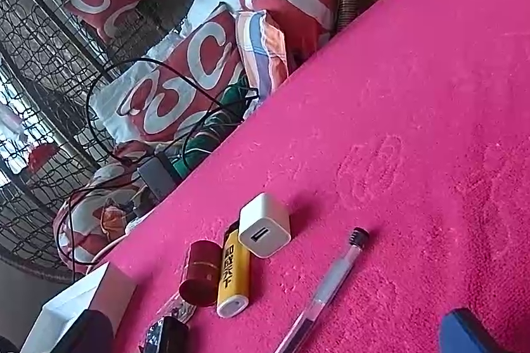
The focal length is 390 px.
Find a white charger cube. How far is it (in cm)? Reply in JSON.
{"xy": [265, 233], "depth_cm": 23.9}
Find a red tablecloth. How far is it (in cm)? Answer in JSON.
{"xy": [502, 148], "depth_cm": 15.7}
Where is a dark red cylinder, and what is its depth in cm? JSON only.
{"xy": [200, 274], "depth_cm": 25.1}
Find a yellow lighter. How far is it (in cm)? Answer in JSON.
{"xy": [232, 279], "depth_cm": 23.7}
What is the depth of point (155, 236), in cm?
46.9
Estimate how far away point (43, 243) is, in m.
0.728
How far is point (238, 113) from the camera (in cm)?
74.0
